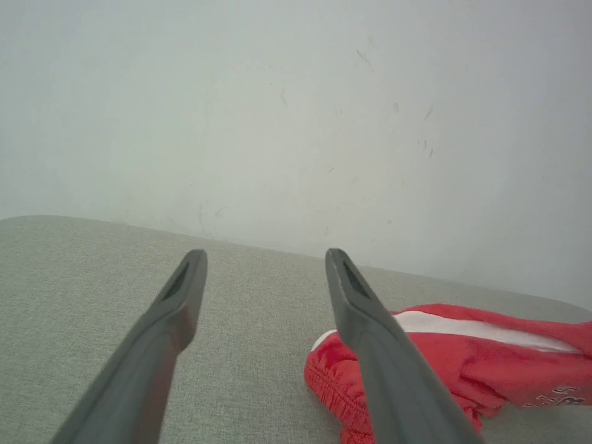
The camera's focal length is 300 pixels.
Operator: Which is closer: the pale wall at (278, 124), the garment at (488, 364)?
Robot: The garment.
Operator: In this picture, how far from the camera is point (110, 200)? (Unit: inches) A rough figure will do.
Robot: 23 in.
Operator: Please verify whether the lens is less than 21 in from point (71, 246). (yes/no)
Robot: Yes.
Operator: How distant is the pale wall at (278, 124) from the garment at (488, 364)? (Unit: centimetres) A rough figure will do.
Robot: 47 cm.
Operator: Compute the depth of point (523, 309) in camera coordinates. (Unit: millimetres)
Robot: 472 mm.
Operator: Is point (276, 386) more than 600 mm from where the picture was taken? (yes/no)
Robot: No.
